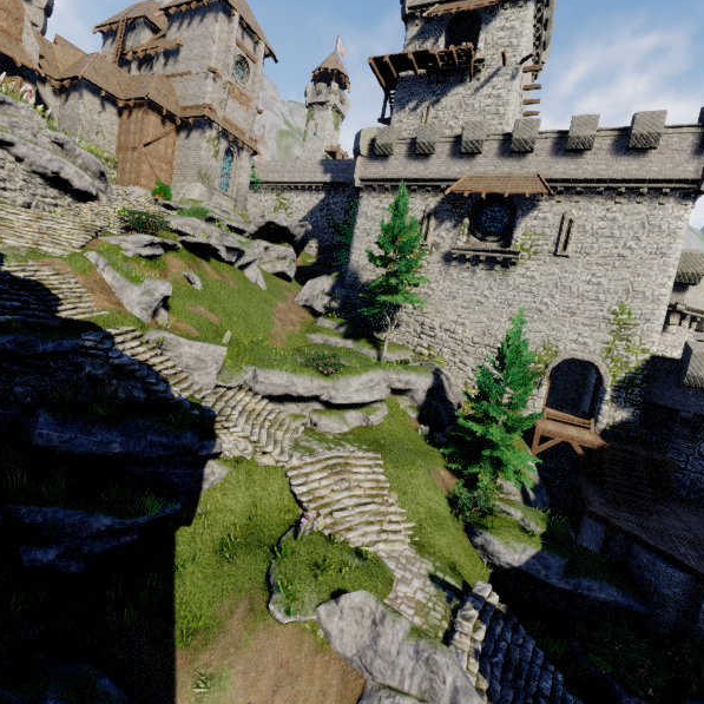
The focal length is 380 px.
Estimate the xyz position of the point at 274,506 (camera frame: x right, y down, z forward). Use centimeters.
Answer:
(-267, 525, 1284)

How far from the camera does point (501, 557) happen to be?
1397cm

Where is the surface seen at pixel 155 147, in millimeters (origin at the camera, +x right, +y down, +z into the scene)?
(-15791, -16335, 29518)

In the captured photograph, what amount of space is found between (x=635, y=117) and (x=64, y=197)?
31.5 metres

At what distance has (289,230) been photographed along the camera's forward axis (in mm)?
34315

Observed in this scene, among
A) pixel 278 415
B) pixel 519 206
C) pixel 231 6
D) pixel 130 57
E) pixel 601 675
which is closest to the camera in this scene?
pixel 601 675

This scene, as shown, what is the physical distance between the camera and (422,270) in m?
26.4

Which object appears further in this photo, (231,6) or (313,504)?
(231,6)

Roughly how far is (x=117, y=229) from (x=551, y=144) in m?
24.9

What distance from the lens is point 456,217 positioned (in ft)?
83.1

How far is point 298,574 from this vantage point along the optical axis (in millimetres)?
10350

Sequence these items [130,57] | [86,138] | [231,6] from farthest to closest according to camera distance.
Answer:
1. [130,57]
2. [231,6]
3. [86,138]

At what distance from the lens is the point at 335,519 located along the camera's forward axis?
1296 centimetres

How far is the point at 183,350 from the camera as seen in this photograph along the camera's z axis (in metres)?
14.9

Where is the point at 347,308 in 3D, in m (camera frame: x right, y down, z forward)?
(-0.39, -3.26, 27.96)

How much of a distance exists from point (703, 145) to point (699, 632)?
22067 mm

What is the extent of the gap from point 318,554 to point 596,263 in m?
21.8

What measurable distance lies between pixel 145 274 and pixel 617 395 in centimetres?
2612

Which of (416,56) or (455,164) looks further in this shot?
(416,56)

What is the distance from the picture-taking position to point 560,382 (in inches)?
1183

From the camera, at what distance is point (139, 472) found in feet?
36.7

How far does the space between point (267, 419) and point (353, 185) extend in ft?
65.2

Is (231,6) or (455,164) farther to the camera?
(231,6)
